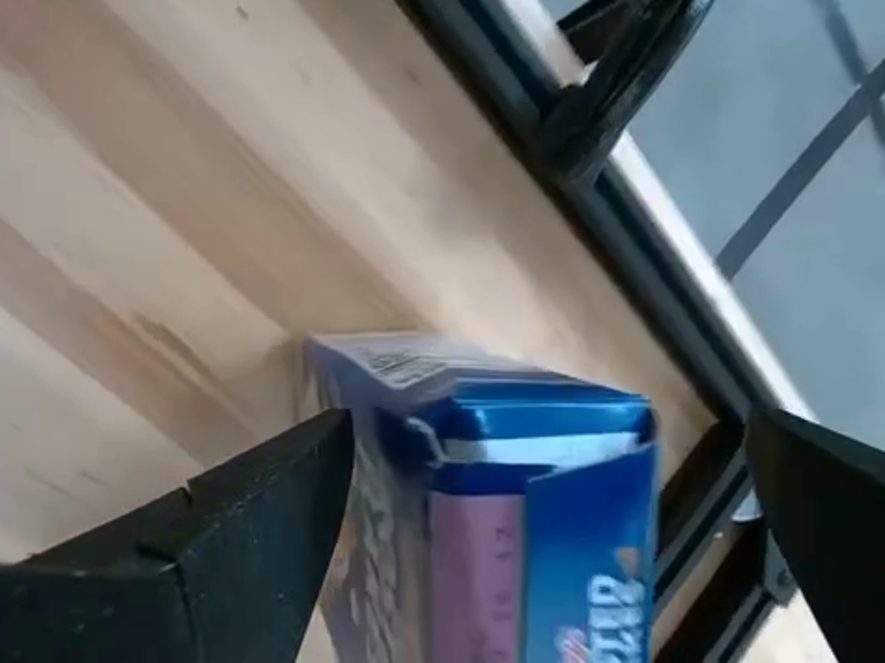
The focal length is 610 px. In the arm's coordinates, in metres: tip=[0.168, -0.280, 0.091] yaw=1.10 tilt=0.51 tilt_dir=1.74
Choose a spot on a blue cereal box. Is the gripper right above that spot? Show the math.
Blue cereal box: pixel (488, 495)
Spot straight below the gripper: (560, 428)
Offset right in the picture ≈ -0.022 m
Offset up in the picture ≈ -0.002 m
Picture right, in the arm's axes = (cos(yaw), sin(yaw)) = (cos(1.10), sin(1.10)) = (0.454, 0.891)
Picture up, in the arm's axes = (-sin(yaw), cos(yaw)) = (-0.891, 0.454)
Move = offset right * picture right + offset up * picture up = -0.022 * (0.454, 0.891) + (-0.002) * (-0.891, 0.454) = (-0.008, -0.021) m
Goal = tip + move = (0.168, -0.280) + (-0.008, -0.021) = (0.160, -0.301) m
Distance to move = sqrt((-0.008)^2 + (-0.021)^2) = 0.022 m
Lined up (within 0.02 m)? 0.022 >= 0.02, so no
